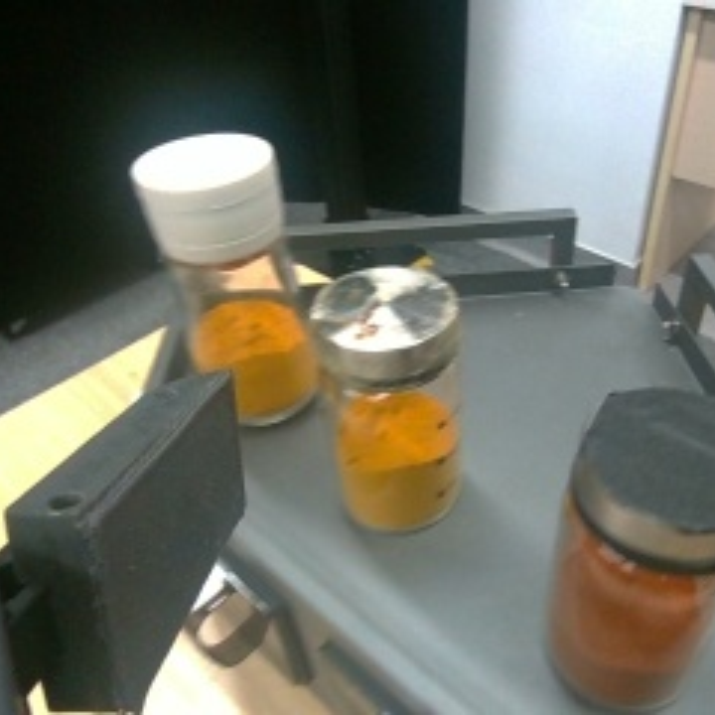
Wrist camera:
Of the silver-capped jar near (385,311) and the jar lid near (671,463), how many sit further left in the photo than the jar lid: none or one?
One.
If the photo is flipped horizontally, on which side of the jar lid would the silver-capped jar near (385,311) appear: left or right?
Right.
